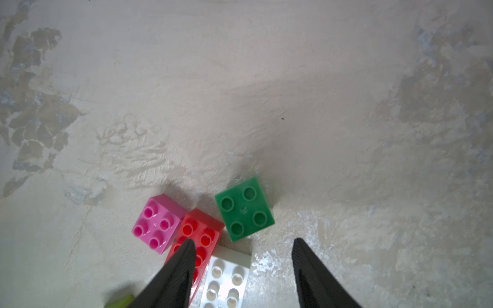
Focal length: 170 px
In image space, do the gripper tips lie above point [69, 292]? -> Yes.
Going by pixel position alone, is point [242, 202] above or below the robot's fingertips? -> Point [242, 202] appears above the robot's fingertips in the picture.
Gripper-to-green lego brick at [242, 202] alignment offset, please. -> Slide 0.2 centimeters left and 0.8 centimeters up.
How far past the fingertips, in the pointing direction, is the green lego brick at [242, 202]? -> I'd say 2.8 centimeters.
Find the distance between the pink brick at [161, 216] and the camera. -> Maybe 14.3 centimeters.
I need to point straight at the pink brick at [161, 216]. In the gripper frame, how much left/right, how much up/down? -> The gripper should go 6.8 centimeters left and 2.0 centimeters down.
